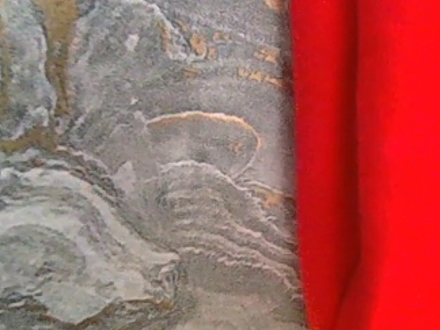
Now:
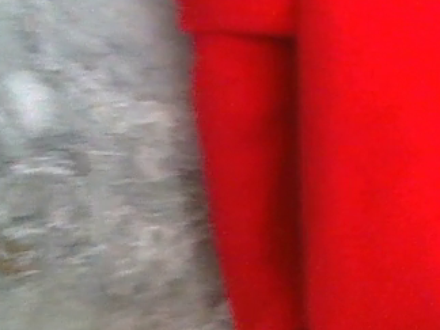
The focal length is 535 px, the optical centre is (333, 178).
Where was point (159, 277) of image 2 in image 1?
moved
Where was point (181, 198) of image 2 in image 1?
moved
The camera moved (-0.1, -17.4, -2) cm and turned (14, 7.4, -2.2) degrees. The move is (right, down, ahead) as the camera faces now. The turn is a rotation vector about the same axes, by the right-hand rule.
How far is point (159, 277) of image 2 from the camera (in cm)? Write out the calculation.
Match in image 1: it moved, so can't triangulate
Depth ≈ 9.7 cm
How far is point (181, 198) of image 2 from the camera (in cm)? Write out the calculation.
Match in image 1: it moved, so can't triangulate
Depth ≈ 10.0 cm
